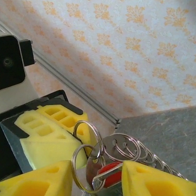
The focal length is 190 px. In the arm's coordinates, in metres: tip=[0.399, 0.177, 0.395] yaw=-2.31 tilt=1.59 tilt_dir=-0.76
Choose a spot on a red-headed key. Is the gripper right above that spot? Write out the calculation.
Red-headed key: pixel (110, 177)
Going straight down, the gripper lands at: (110, 178)
Offset right in the image ≈ -0.001 m
Offset up in the image ≈ 0.003 m
Image right, in the arm's axes = (cos(yaw), sin(yaw)) = (cos(-2.31), sin(-2.31)) = (-0.674, -0.739)
Image up, in the arm's axes = (-sin(yaw), cos(yaw)) = (0.739, -0.674)
Move = offset right · image right + offset up · image up = -0.001 · (-0.674, -0.739) + 0.003 · (0.739, -0.674) = (0.003, -0.001) m
New position = tip + move = (0.399, 0.177) + (0.003, -0.001) = (0.402, 0.176) m
Length of the move = √(0.003² + (-0.001)²) = 0.003 m
Lined up (within 0.02 m)? 0.003 < 0.02, so yes
